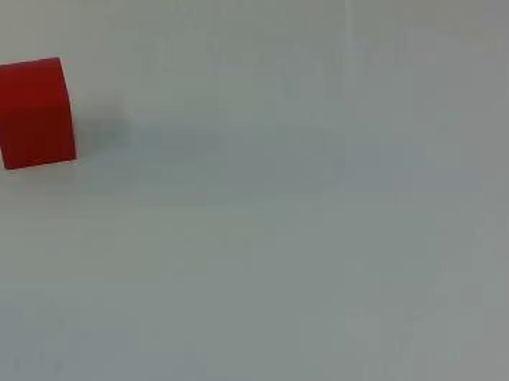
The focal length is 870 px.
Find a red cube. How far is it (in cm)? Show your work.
Location: (32, 108)
Opposite edges: (24, 62), (40, 163)
Span in pixels = sqrt((40 - 24)^2 + (163 - 62)^2) = 102 px
Real span ≈ 6.4 cm
Distance from the camera = focal length * real span / span in pixels = 870 * 6.4 / 102 = 54.6 cm
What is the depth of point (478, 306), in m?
0.492
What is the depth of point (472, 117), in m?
0.602
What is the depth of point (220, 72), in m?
0.642
